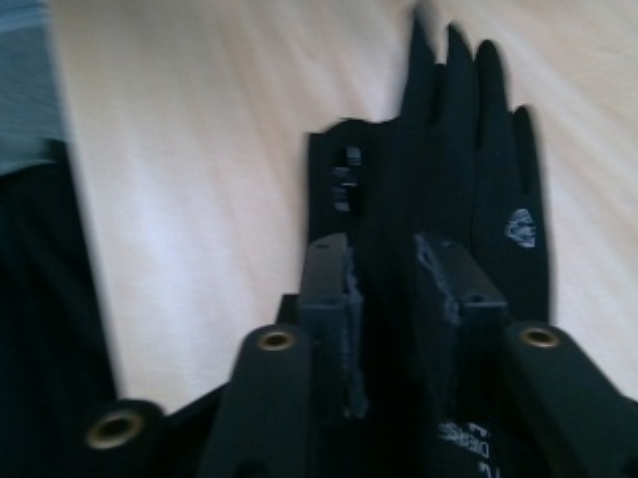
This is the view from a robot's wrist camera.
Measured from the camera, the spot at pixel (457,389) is 75 mm away.
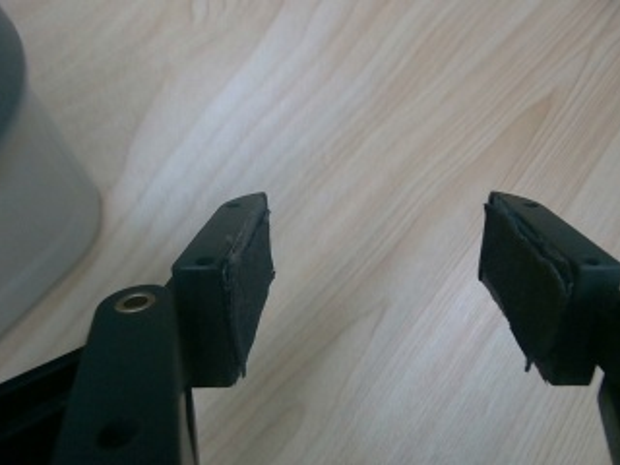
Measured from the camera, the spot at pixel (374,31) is 212 mm away.
